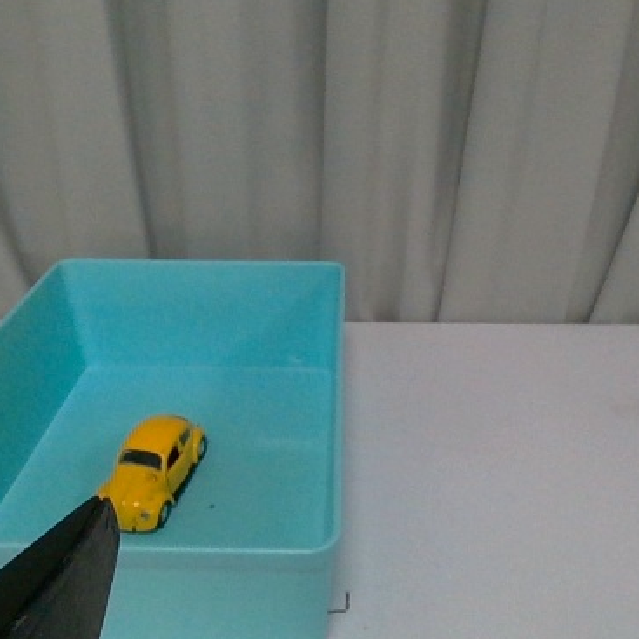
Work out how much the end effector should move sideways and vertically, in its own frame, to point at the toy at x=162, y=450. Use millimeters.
Left 108 mm / down 196 mm
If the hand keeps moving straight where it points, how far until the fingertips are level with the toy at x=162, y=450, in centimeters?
26.7 cm
